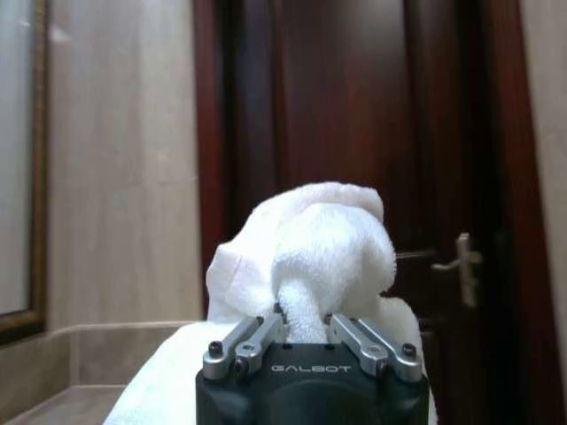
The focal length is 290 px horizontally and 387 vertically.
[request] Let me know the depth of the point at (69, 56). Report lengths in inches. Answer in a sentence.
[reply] From the lens, the point at (69, 56) is about 36.3 in away.
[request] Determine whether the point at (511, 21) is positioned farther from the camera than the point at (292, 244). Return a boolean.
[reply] True
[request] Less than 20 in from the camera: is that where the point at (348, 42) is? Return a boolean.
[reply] False
